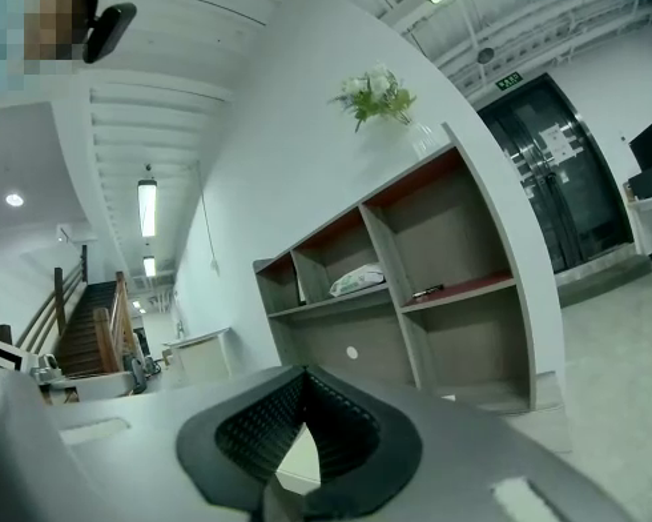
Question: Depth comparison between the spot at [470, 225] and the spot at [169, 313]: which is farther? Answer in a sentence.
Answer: The spot at [169, 313] sits farther back.

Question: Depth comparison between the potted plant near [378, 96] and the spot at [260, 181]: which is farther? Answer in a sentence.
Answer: The spot at [260, 181] sits farther back.

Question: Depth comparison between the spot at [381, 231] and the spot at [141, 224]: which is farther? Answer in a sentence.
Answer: The spot at [141, 224] sits farther back.

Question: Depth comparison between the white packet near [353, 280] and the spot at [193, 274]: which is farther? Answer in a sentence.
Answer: The spot at [193, 274] sits farther back.

